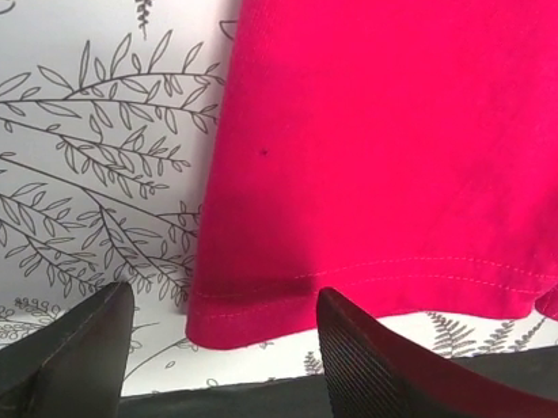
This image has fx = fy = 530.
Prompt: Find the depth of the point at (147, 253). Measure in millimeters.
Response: 140 mm.

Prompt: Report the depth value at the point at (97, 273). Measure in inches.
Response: 5.5 in.

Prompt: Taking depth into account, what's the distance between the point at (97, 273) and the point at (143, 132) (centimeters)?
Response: 4.5 cm.

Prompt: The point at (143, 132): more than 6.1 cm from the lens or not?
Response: Yes.

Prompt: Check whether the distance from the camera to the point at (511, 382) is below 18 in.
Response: Yes.

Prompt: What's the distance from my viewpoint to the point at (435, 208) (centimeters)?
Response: 16.0 cm.

